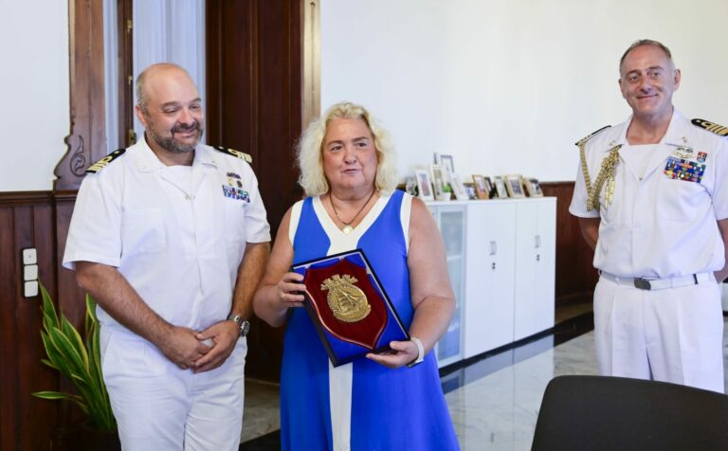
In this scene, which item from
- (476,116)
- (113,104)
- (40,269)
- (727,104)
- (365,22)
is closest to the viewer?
(40,269)

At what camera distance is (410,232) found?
2.07m

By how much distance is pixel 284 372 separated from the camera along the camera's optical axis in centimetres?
211

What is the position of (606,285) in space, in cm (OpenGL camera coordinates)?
(89, -22, -269)

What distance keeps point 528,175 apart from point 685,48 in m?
3.47

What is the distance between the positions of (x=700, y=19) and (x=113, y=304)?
903 cm

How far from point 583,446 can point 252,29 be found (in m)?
3.71

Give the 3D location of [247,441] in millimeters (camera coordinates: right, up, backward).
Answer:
(-602, -1124, -3779)

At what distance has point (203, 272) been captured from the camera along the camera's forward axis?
229cm

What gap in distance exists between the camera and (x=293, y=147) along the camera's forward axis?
4473 mm

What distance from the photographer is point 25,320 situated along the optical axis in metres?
3.18

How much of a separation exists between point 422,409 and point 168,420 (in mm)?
797

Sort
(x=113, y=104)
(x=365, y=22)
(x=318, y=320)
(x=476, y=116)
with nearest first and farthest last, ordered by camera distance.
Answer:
1. (x=318, y=320)
2. (x=113, y=104)
3. (x=365, y=22)
4. (x=476, y=116)

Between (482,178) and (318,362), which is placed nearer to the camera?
(318,362)

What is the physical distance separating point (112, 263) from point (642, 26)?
798 centimetres

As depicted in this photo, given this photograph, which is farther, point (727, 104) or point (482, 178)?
point (727, 104)

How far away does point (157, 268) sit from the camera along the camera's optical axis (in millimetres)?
2234

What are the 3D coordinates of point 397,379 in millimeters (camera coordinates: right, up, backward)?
(92, -421, -1991)

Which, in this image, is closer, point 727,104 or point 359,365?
point 359,365

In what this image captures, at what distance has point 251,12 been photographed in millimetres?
4516

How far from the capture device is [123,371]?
7.23 ft

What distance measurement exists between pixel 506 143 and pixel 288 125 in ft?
9.98

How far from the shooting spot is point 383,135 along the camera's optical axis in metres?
2.16
